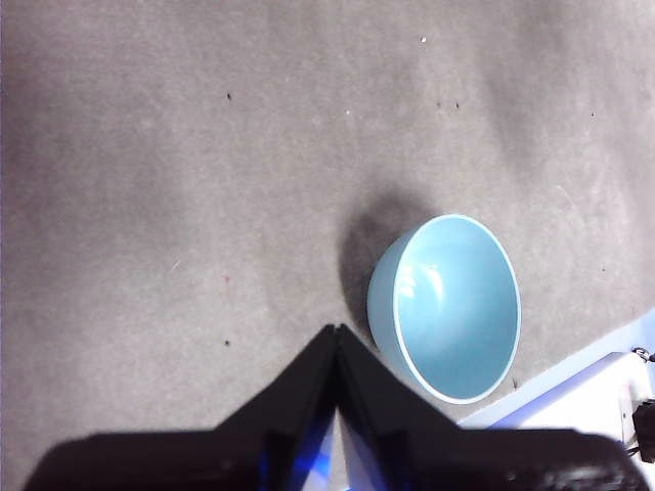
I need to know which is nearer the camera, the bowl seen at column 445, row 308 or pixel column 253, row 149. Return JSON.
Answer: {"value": "pixel column 253, row 149"}
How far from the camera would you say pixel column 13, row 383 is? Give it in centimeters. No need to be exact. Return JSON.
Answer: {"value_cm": 21}
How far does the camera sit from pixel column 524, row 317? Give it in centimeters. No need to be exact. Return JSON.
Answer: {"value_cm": 43}
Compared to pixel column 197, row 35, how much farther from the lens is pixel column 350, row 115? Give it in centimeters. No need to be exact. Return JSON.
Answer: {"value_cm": 6}
